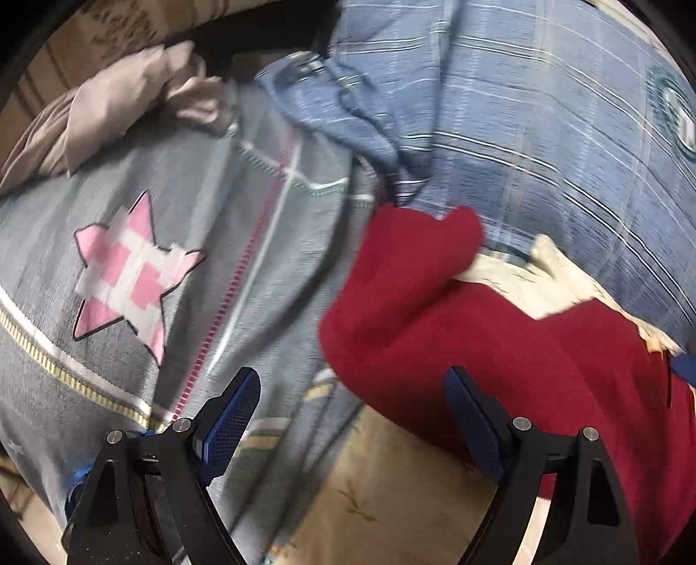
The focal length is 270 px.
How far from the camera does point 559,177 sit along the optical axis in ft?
0.647

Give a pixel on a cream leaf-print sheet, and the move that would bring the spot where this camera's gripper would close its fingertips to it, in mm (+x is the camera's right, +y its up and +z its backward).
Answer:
(404,490), offset (26, -59, 28)

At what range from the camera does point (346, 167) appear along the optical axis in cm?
21.6

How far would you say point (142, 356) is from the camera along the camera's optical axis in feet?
0.379

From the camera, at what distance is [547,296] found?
0.665 feet

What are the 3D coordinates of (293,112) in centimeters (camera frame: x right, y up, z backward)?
(-5.5, 17.5, -20.7)

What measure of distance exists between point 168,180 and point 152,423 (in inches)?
6.22

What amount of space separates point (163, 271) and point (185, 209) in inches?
1.75

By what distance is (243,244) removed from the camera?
0.169 m

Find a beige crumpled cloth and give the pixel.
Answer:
(130, 96)

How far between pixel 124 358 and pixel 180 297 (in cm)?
5.2

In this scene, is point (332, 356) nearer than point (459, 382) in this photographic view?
No

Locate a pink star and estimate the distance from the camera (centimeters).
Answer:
[125, 269], 11.4 centimeters

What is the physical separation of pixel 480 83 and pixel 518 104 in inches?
1.97

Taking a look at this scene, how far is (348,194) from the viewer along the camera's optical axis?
0.773 ft

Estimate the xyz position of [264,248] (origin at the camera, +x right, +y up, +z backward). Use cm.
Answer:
(-6.1, 3.3, -18.0)

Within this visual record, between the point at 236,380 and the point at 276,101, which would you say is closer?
the point at 236,380

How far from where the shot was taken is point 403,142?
0.249 metres

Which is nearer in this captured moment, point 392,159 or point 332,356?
point 332,356

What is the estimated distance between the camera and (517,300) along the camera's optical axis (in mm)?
196
